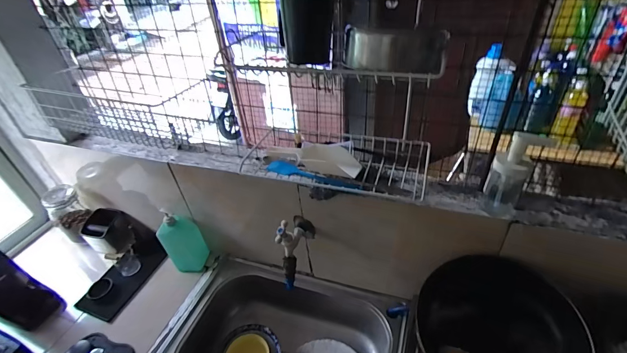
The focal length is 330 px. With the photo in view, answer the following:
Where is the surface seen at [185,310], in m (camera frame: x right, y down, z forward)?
(-0.364, 0.380, 0.935)

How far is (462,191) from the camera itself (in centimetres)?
70.2

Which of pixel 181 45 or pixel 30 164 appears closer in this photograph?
pixel 181 45

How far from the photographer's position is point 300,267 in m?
0.957

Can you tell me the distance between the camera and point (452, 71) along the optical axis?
59.3 centimetres

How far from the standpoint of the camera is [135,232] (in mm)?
1086

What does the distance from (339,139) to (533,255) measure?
0.440m

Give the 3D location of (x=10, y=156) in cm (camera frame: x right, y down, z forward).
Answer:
(-88.8, -5.9, 96.9)

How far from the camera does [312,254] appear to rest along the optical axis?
92.3 centimetres

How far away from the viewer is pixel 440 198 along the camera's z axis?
2.250 feet

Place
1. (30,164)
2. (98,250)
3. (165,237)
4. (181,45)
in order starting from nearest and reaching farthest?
1. (181,45)
2. (165,237)
3. (30,164)
4. (98,250)

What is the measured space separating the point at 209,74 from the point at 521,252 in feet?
2.506

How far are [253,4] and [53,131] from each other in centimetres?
73.1

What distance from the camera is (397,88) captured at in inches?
24.86

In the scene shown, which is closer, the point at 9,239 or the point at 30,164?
the point at 30,164

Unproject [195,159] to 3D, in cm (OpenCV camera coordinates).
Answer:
(-30.8, -4.5, 86.2)

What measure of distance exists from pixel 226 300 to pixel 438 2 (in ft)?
3.077

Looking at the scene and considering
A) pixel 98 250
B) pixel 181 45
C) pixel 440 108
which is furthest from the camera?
pixel 98 250

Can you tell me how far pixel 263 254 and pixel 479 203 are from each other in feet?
2.087

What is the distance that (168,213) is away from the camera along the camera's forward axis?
939 mm

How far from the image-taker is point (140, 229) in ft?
3.613

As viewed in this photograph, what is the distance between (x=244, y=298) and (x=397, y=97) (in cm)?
78.0

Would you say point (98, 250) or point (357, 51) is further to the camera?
point (98, 250)
